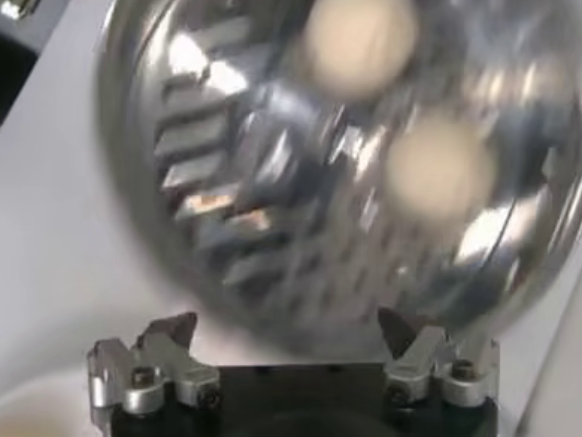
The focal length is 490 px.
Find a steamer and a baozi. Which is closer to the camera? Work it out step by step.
Steamer: pixel (245, 157), depth ~ 33.8 cm
Baozi: pixel (360, 27), depth ~ 30.8 cm
Depths: 30.8 < 33.8
Answer: baozi
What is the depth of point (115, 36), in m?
0.272
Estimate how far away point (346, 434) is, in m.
0.126
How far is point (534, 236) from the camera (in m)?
0.294
